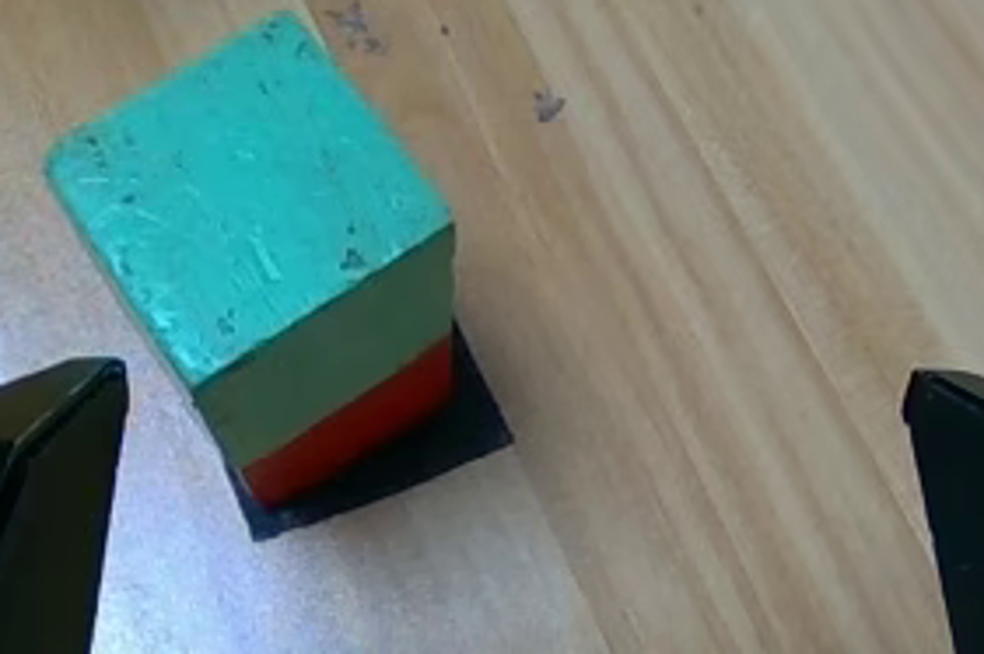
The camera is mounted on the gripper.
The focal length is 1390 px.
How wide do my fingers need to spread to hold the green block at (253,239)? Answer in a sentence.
The real-world width of the green block at (253,239) is close to 42 millimeters.

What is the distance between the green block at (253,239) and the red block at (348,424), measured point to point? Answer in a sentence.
A straight line from the green block at (253,239) to the red block at (348,424) would be 57 millimeters long.

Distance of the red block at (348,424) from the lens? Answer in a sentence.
Looking through the camera, the red block at (348,424) is about 230 millimeters away.

